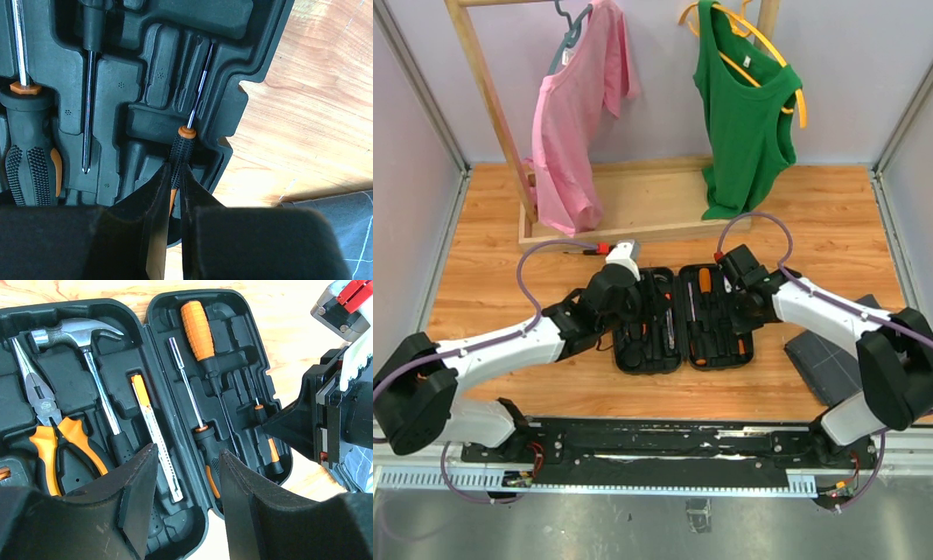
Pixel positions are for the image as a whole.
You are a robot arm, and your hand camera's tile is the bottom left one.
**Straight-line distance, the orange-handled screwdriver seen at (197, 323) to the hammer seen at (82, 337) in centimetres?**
11.9

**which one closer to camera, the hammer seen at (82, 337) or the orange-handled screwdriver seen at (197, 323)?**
hammer

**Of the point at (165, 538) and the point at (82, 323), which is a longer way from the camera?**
point at (165, 538)

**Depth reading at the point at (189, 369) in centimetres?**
26.1

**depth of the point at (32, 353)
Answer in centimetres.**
18.8

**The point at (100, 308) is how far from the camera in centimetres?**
20.7

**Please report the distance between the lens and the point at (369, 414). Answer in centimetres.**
18.0

